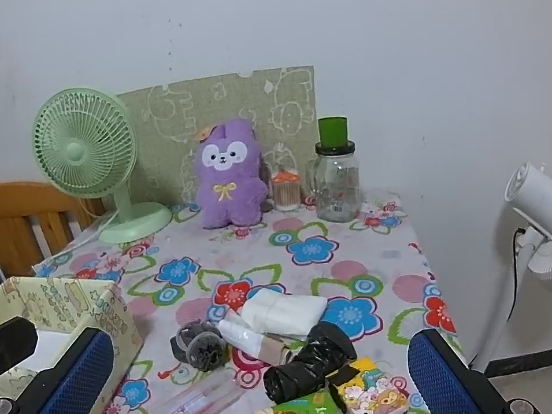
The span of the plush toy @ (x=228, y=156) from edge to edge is 0.125 m.
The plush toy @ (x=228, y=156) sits 0.682 m from the camera.
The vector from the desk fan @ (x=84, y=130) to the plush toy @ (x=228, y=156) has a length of 0.280 m.
